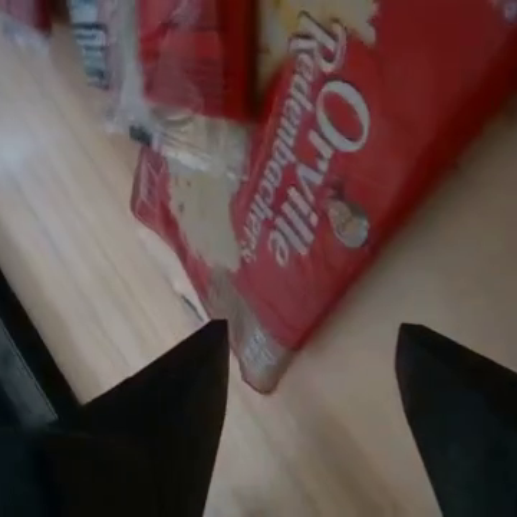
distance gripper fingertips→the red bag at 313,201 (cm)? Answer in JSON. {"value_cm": 4.0}
